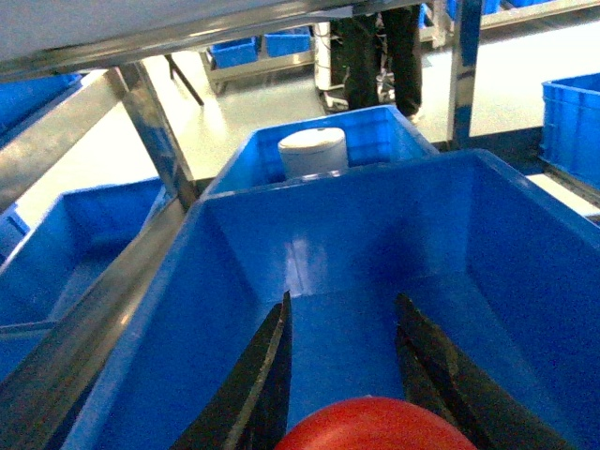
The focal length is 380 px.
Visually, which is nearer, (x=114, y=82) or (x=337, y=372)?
(x=337, y=372)

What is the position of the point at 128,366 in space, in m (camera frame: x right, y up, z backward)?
(-0.117, -0.086, -0.246)

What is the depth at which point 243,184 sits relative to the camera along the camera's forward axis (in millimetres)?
686

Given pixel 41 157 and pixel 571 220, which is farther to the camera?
pixel 41 157

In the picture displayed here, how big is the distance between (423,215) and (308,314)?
0.645 ft

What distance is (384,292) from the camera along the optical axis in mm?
508

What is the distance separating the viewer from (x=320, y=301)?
0.522 m

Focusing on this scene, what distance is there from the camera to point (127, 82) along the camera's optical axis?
74.3cm

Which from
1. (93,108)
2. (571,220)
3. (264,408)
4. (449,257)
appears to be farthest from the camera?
(93,108)

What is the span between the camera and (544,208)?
31.2 cm

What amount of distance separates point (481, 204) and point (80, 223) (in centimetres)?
111.1

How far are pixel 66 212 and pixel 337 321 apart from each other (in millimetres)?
956

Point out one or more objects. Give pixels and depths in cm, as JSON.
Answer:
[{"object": "red button", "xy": [375, 428], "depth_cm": 6.3}]

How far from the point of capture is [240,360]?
7.7 centimetres

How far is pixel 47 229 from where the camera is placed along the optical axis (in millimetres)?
1002

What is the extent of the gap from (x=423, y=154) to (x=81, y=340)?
0.548 meters

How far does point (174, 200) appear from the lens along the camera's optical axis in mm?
896

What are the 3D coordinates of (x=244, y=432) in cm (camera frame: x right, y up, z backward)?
(-1.0, -3.2, -6.1)
